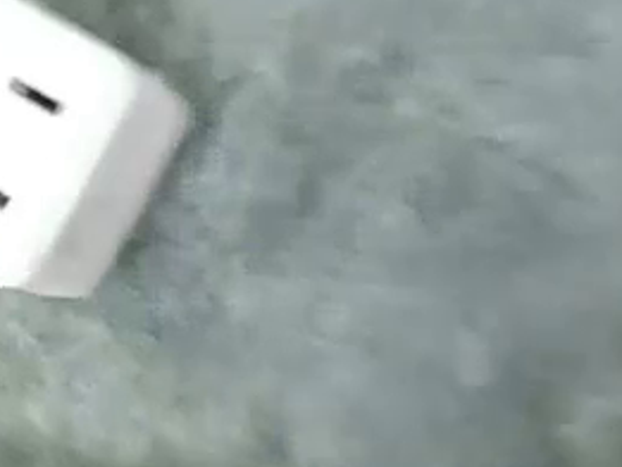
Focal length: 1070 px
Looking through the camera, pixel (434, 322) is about 5.8in away.
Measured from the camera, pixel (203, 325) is 5.9in away.
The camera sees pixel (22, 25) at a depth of 5.2in.
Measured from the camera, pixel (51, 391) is 5.9in away.
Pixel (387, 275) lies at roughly 5.8in from the camera.
